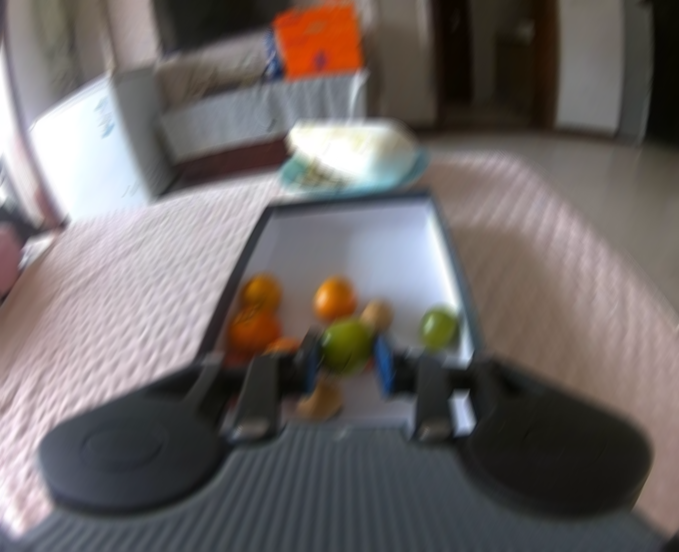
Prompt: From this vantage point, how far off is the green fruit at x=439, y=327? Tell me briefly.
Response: Looks like 198 millimetres.

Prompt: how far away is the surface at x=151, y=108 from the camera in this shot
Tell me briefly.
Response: Somewhere near 1557 millimetres.

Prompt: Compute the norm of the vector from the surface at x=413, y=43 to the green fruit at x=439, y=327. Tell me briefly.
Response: approx 2040 millimetres

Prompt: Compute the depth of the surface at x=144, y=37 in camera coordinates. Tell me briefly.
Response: Estimated at 1443 millimetres.

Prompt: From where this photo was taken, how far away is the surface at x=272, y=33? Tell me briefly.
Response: About 1501 millimetres from the camera.

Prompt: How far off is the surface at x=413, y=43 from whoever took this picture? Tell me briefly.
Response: Close to 1615 millimetres.

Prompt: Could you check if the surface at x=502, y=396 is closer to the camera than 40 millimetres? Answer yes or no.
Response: No

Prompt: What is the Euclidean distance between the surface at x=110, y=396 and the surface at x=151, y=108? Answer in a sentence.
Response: That's roughly 2022 millimetres.

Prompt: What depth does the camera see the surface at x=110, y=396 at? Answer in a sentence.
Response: I'd say 197 millimetres.

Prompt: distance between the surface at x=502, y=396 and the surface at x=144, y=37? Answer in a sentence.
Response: That's roughly 2557 millimetres.

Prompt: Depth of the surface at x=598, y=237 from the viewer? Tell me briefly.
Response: 275 millimetres or so.

